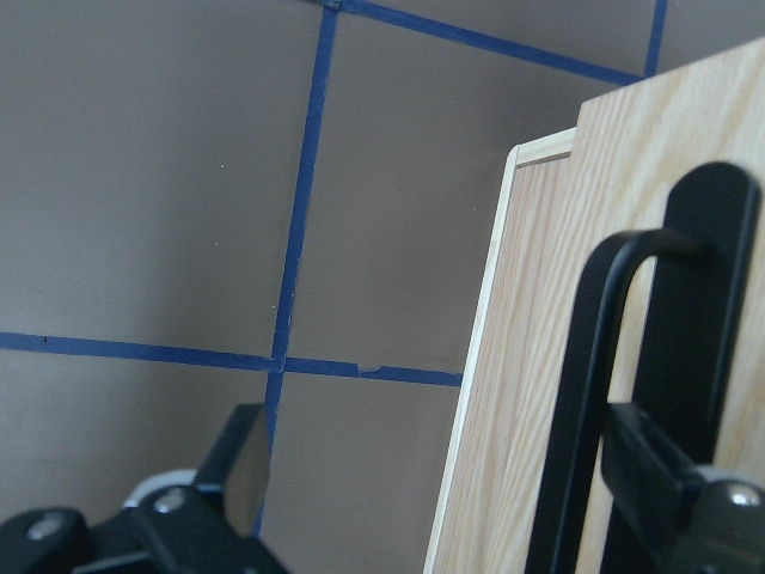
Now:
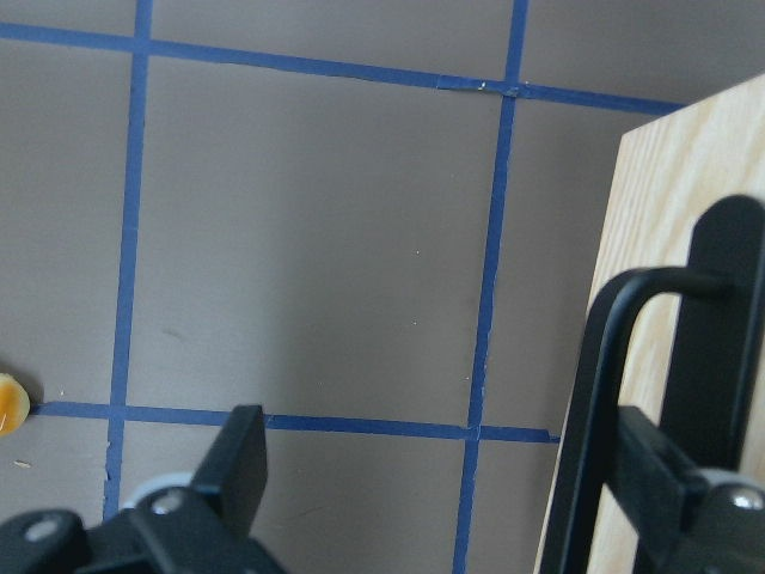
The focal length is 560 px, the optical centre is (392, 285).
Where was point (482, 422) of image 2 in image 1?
[287, 354]
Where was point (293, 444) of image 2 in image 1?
[70, 369]
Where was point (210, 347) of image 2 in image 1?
out of view
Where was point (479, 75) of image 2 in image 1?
out of view
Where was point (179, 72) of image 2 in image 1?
out of view
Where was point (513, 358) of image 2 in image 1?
[323, 287]
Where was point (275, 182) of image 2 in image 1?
[56, 71]
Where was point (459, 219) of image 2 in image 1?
[271, 135]
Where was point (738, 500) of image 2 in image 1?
on the gripper
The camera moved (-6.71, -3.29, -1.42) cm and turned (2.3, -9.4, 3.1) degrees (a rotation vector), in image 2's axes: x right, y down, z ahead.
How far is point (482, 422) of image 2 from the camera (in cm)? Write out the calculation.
Same point in image 1: (287, 354)
Lens distortion: small
With the camera's turn undone = (287, 354) rotated by (-2.3, 9.4, -3.1) degrees = (384, 379)
Shift in x = 384 - 482 = -98 px
Pixels from centre = 384 - 392 = -8 px
Depth = (focal length · move right - pixels from centre · move ahead) / shift = (560 · (-6.71) - (-8) · (-1.42)) / (-98) = (-3757.6 - 11.36) / (-98) = -3768.96 / (-98) = 38.5 cm
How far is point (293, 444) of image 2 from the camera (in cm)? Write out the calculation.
Same point in image 1: (70, 369)
Lens distortion: small
With the camera's turn undone = (70, 369) rotated by (-2.3, 9.4, -3.1) degrees = (186, 399)
Shift in x = 186 - 293 = -107 px
Pixels from centre = 186 - 392 = -206 px
Depth = (focal length · move right - pixels from centre · move ahead) / shift = (560 · (-6.71) - (-206) · (-1.42)) / (-107) = (-3757.6 - 292.52) / (-107) = -4050.12 / (-107) = 37.9 cm
